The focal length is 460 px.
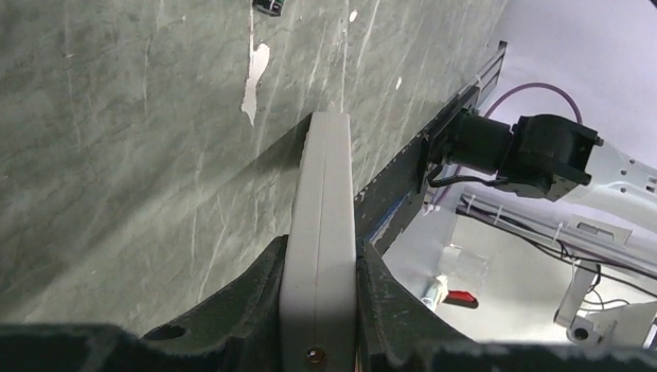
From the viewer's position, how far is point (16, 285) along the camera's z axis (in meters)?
0.124

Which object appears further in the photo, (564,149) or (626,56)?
(626,56)

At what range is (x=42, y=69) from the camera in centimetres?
11.1

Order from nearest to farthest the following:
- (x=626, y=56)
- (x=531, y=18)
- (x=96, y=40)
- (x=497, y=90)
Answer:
(x=96, y=40)
(x=626, y=56)
(x=531, y=18)
(x=497, y=90)

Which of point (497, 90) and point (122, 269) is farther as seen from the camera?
point (497, 90)

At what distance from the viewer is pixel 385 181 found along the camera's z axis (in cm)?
39.2

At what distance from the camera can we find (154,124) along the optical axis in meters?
0.147

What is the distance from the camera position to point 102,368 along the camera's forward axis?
0.032 m

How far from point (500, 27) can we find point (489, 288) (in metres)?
0.738

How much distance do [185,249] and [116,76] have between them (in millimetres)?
78

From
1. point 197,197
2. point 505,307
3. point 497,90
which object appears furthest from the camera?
point 505,307

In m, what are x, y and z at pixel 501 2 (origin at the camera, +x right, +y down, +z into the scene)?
(0.227, -0.240, 0.593)

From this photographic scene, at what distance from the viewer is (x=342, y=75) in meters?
0.254

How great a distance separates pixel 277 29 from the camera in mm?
186

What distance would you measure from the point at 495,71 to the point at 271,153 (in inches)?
24.11

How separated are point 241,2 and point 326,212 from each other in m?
0.083

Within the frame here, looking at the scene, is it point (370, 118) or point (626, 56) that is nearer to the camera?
point (370, 118)

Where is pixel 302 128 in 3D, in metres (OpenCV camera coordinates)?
(-0.013, -0.029, 0.234)

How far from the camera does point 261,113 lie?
0.197 meters

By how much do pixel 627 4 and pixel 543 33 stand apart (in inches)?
4.55

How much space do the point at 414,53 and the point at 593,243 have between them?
646 mm

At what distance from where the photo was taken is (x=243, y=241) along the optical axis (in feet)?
0.720

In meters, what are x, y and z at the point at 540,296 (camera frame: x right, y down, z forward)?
(0.528, 0.274, 1.109)
